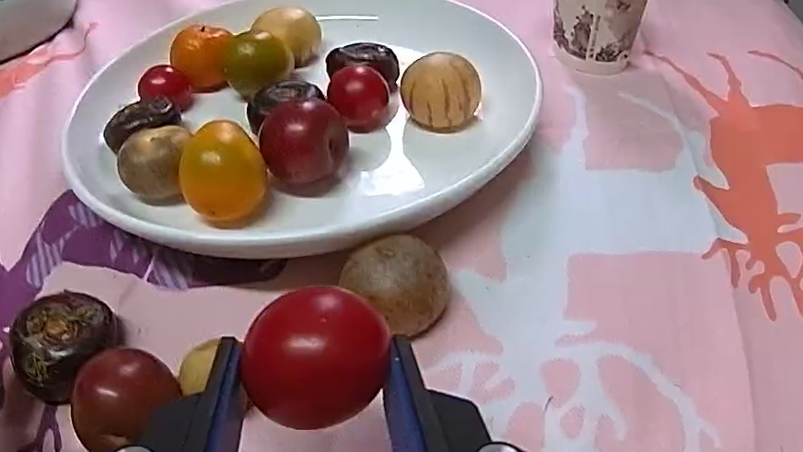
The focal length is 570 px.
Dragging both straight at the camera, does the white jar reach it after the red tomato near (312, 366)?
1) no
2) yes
2
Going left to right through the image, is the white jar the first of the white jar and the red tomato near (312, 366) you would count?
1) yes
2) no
1
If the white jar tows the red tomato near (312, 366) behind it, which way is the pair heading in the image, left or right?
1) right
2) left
2
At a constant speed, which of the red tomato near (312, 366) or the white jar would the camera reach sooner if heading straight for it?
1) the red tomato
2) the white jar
1
